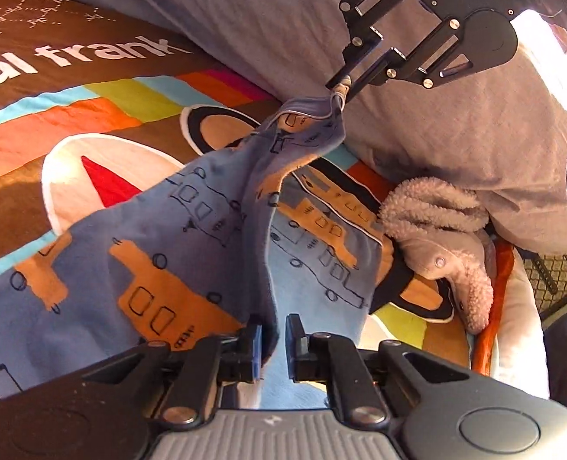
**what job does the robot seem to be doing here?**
handling or folding a piece of clothing

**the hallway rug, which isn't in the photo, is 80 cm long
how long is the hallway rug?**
80 cm

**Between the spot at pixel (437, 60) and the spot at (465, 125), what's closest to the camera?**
The spot at pixel (437, 60).

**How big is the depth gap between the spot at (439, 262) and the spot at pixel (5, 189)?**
0.147 metres.

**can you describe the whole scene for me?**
a blue piece of fabric with orange and outlined vehicle prints is lying on a colourful patterned cover, with part of it lifted up by a dark gripper at the top. another dark gripper is at the bottom edge of the view. there's plain grey fabric behind it and a fuzzy pink item on the right.

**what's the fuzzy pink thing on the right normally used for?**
looks like a soft toy, so playing or cuddling

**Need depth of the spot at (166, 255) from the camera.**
0.183 metres.

